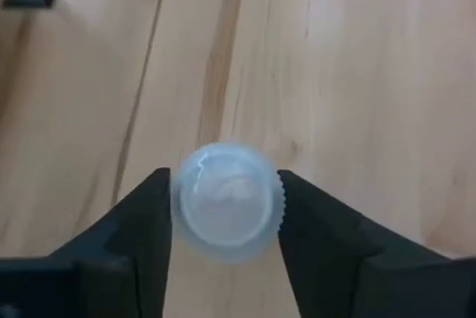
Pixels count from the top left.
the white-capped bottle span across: 3.1cm
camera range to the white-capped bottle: 9.5cm
